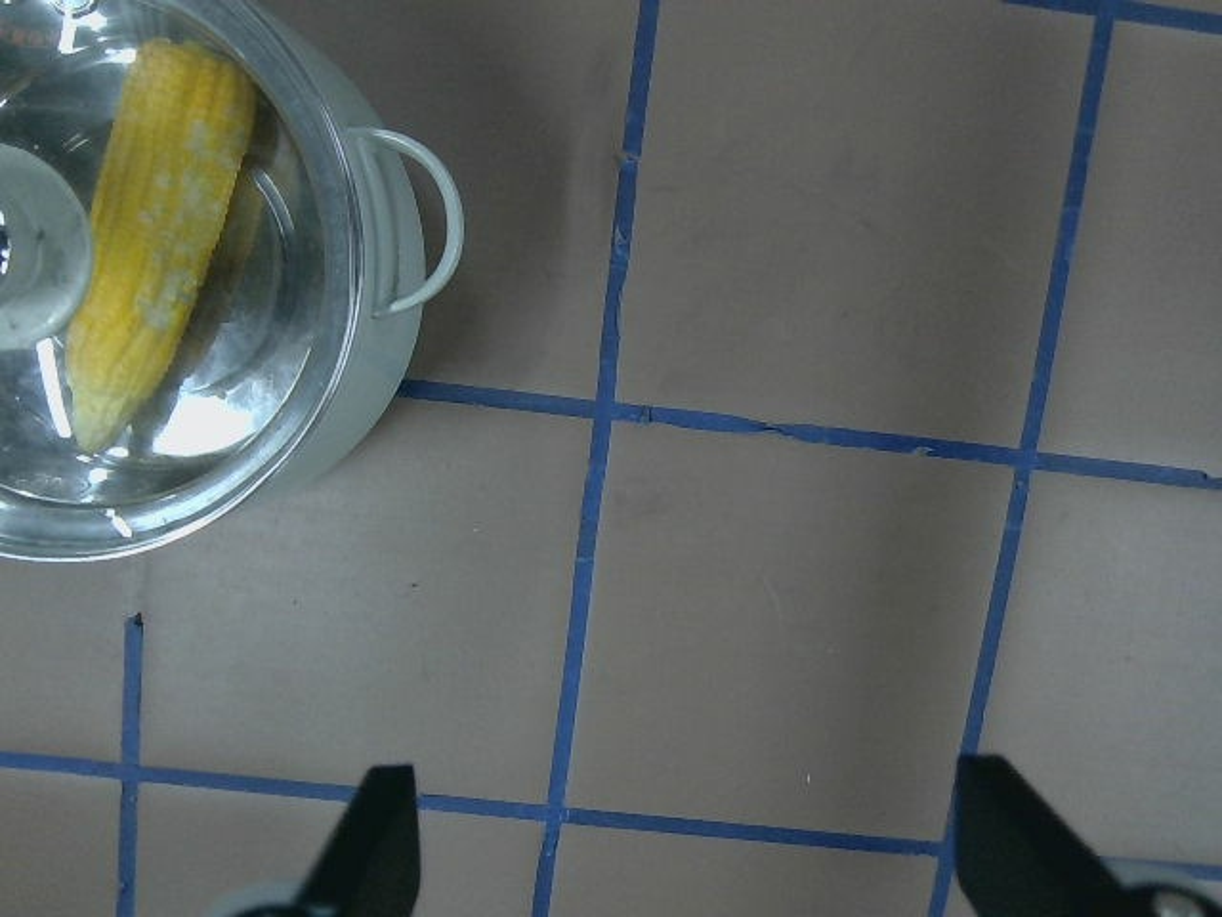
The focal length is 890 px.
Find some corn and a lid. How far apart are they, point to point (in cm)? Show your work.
Corn: at (184, 123), depth ≈ 36.8 cm
Lid: at (222, 230), depth ≈ 41.2 cm
Gap across the image ≈ 3.4 cm
Depth gap = 41.2 − 36.8 = 4.4 cm
Total distance = √(gap across the image² + depth gap²) = √(3.4² + 4.4²) = 5.6 cm
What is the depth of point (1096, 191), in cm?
47.5
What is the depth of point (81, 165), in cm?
41.0
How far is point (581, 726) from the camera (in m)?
0.514
